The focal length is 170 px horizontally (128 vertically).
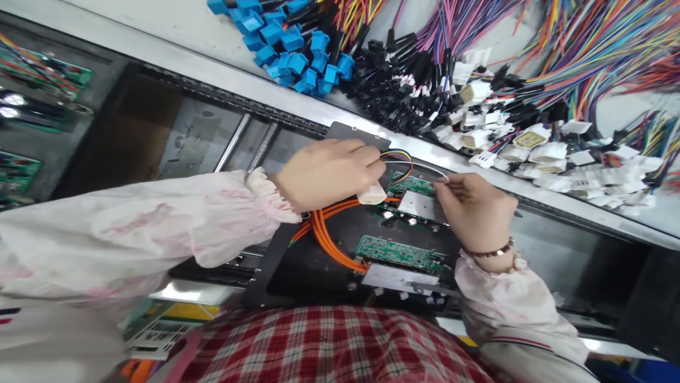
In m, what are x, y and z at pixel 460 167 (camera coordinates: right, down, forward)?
(0.191, -0.050, 0.260)

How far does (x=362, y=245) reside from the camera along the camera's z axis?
257mm

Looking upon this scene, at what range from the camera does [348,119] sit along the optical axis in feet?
0.79

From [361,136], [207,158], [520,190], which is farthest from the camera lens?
[207,158]

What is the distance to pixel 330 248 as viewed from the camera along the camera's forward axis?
22.8 centimetres

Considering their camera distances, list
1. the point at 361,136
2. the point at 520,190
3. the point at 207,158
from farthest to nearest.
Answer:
1. the point at 207,158
2. the point at 520,190
3. the point at 361,136

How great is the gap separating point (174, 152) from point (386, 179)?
0.37 meters

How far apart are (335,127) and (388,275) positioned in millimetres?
259

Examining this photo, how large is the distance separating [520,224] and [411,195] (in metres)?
0.42

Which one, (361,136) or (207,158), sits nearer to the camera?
(361,136)

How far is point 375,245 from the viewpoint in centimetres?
25.9

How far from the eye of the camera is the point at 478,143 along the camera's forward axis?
0.21m

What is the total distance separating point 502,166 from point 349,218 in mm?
263

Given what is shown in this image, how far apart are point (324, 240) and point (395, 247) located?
0.380ft

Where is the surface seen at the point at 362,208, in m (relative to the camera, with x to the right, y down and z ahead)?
(0.034, 0.032, 0.250)

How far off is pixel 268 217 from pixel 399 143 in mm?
218

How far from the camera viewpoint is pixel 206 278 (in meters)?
0.25

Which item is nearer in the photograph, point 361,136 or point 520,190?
point 361,136

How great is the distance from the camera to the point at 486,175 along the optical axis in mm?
266

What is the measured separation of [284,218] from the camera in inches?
6.11

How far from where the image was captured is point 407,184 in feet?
0.84

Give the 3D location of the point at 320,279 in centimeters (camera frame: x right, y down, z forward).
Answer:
(-2.6, 15.8, 24.1)
